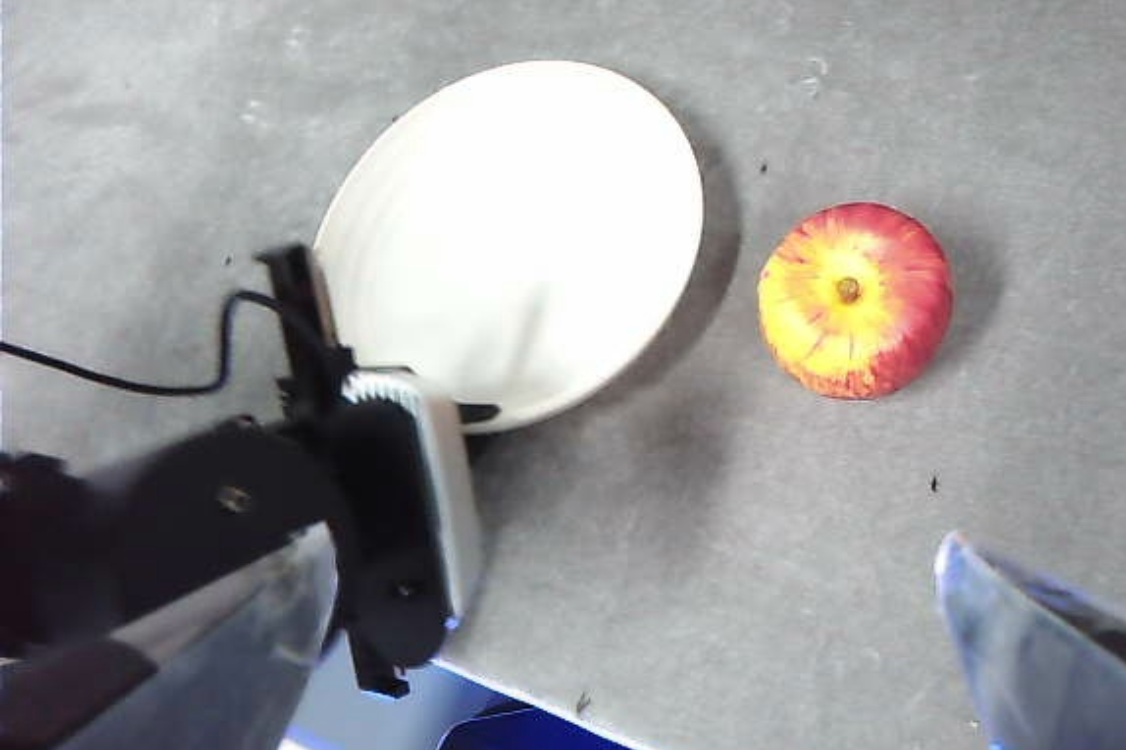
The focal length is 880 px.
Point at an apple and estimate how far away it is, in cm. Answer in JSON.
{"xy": [856, 297], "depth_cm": 31.3}
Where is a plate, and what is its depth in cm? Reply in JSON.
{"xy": [507, 242], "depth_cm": 44.2}
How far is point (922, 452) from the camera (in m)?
0.347
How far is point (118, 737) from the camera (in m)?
0.083
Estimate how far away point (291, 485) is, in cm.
24.8
